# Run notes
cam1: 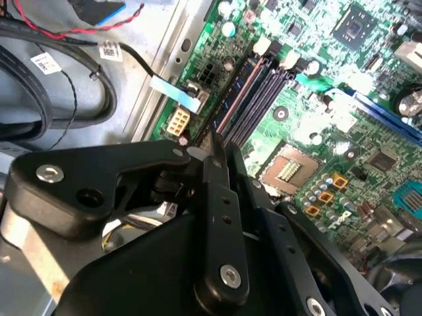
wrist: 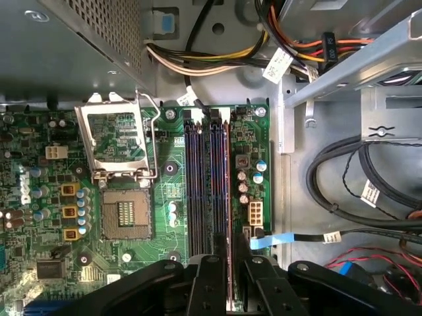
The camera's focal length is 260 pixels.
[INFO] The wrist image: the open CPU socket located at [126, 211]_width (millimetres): 40
